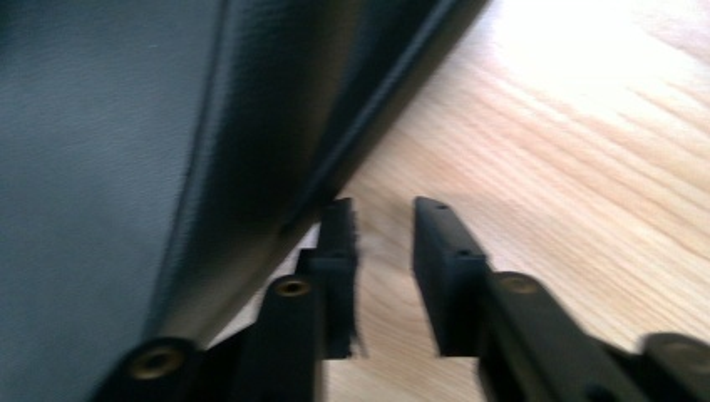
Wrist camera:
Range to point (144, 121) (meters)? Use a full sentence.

The estimated depth of point (144, 121) from the camera is 0.093 meters.

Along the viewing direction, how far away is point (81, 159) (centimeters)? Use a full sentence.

In camera coordinates, point (81, 159) has a depth of 9.5 centimeters.

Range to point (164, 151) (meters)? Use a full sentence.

The depth of point (164, 151) is 0.094 meters.

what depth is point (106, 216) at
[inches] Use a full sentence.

The camera is separated from point (106, 216) by 3.8 inches.

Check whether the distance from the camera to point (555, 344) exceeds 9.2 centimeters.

no

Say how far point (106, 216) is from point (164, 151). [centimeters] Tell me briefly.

Straight-line distance, point (106, 216) to point (164, 151): 2.5 centimeters.

